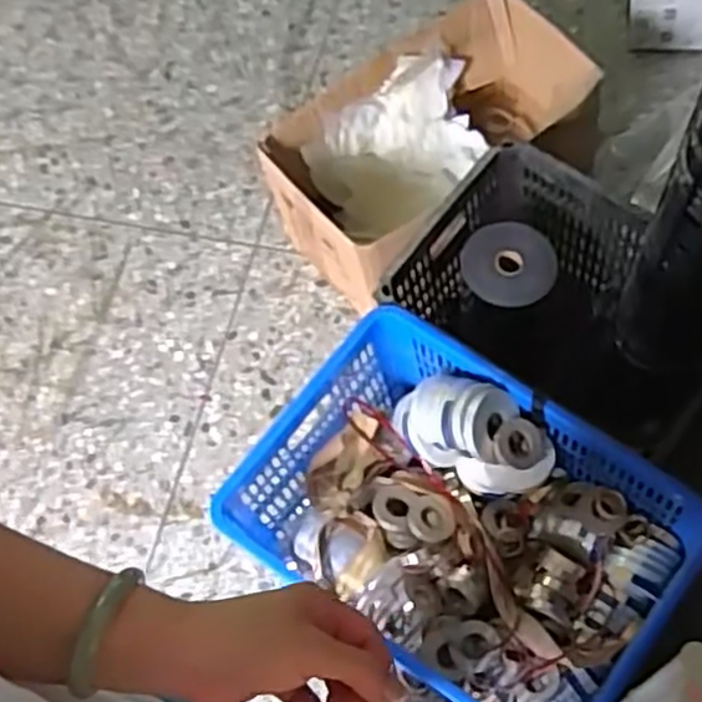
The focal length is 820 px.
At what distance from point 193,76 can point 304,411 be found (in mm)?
1043

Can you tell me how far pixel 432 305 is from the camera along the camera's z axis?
4.689 feet

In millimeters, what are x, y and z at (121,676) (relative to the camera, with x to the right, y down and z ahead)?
(-112, 161, 404)

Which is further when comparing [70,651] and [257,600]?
[257,600]

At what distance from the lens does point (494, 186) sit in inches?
54.91

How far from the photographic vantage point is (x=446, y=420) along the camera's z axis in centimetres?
114.8

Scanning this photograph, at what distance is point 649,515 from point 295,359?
0.740m

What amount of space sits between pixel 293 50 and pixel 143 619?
1.766 m

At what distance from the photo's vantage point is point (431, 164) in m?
1.717

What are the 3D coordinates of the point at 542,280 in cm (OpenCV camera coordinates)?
(30.1, -10.2, 129.7)

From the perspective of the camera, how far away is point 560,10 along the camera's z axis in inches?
77.04

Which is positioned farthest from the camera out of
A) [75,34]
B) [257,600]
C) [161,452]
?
[75,34]

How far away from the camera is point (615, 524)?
116.6 centimetres

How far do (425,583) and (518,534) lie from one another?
0.162 m

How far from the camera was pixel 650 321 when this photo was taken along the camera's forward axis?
1172 mm

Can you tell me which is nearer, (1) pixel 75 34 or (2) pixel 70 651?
(2) pixel 70 651

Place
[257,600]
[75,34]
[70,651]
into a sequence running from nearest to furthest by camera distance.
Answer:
1. [70,651]
2. [257,600]
3. [75,34]

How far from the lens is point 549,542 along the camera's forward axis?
47.34 inches

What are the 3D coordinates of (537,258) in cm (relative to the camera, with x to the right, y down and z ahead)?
(29.5, -13.6, 131.0)

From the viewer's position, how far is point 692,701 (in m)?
0.477

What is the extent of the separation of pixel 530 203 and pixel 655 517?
574 mm

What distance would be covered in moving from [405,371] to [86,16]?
47.34 inches
